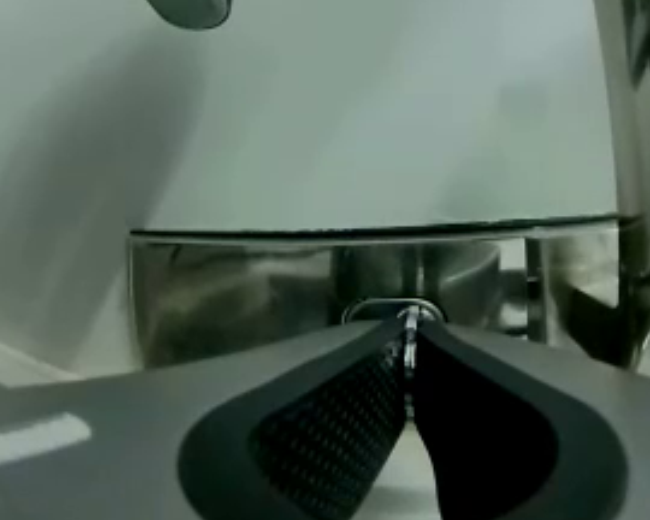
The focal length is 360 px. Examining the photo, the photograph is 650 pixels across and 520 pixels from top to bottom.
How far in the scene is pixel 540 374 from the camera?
0.077 metres

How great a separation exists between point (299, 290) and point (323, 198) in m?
0.037

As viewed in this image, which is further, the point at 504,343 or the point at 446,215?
the point at 446,215

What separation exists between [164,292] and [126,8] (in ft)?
0.496

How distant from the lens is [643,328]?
0.219ft

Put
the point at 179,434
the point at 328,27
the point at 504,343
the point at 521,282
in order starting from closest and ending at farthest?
the point at 179,434, the point at 504,343, the point at 521,282, the point at 328,27

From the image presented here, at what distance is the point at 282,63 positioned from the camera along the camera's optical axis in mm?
146

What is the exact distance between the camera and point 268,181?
155mm

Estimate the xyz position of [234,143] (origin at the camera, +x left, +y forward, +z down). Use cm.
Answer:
(4.1, 15.7, -4.9)

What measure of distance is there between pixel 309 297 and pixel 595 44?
0.529ft

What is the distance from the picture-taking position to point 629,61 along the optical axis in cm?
5.8

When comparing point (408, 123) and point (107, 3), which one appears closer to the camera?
point (408, 123)

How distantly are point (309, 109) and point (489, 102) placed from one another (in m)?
0.076

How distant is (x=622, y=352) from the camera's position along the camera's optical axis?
75mm

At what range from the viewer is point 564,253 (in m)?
0.112

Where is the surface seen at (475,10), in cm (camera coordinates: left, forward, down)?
(-6.0, 11.8, -10.3)

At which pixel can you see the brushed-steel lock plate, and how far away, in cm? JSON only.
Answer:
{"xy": [241, 282], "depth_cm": 15.7}

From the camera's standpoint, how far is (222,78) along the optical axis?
0.156 m
